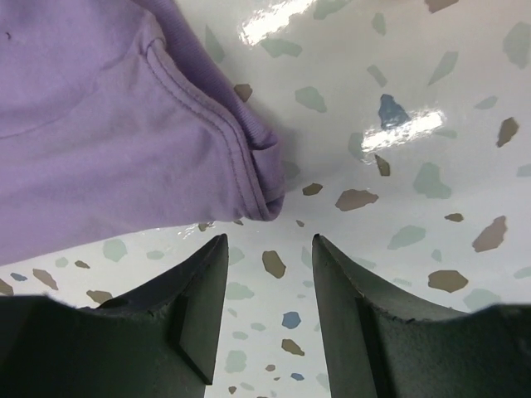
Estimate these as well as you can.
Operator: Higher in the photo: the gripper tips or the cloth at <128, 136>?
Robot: The cloth at <128, 136>.
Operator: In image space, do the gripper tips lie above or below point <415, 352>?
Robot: Above.
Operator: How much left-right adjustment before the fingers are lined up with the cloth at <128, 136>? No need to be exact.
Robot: Left by 0.07 metres.
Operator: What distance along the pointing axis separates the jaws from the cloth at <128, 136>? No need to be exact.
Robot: About 0.05 metres.
